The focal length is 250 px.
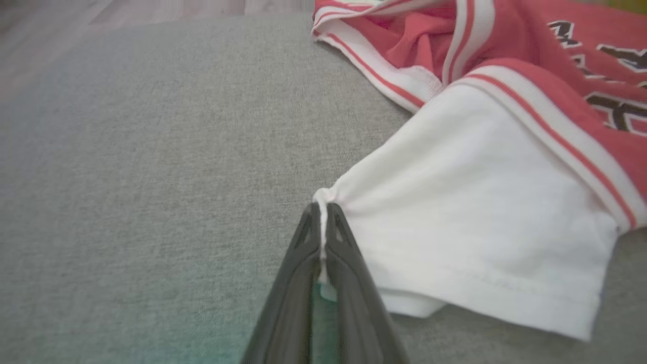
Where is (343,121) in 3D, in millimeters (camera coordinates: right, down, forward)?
(11, -39, 134)

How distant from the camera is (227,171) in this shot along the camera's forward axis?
0.116 m

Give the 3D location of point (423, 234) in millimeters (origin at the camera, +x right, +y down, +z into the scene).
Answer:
(38, 16, 94)

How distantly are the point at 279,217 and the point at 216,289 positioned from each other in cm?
3.5

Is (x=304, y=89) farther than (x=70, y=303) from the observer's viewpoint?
Yes

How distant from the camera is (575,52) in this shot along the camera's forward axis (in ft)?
0.504

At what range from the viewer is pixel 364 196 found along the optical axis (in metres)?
0.102

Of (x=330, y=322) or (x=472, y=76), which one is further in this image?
(x=472, y=76)

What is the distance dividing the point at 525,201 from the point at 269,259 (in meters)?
0.100

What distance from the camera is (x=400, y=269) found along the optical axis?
0.088m

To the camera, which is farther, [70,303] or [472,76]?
[472,76]

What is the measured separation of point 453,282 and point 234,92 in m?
0.151

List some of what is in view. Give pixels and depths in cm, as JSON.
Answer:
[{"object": "sleeve", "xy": [479, 217], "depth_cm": 9.2}]

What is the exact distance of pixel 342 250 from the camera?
0.254ft

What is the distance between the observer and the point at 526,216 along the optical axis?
8.9 centimetres

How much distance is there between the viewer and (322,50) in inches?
7.14

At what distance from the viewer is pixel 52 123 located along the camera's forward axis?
145 millimetres

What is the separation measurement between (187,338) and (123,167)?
91mm
